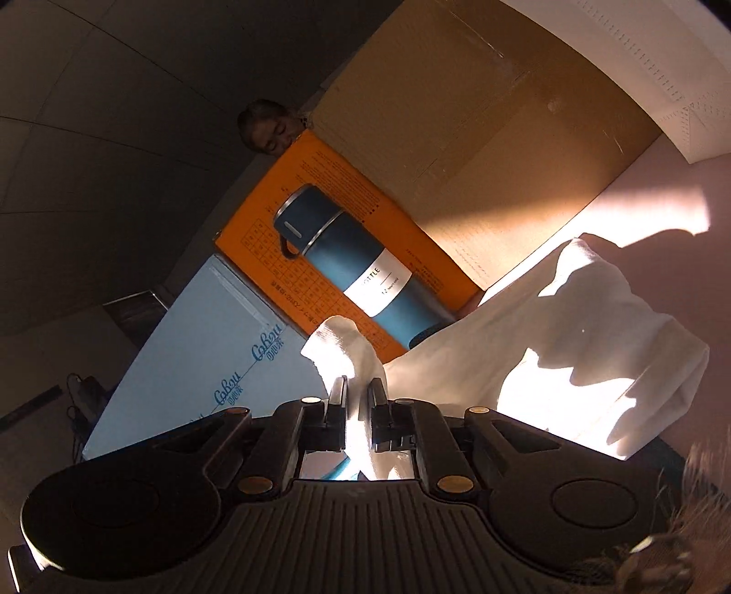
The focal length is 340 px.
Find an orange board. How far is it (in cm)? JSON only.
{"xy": [298, 289], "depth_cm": 41.3}
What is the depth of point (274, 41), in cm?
215.6
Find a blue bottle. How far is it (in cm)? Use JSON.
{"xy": [333, 242], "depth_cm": 32.1}
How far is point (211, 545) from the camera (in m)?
0.04
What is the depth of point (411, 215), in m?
0.34
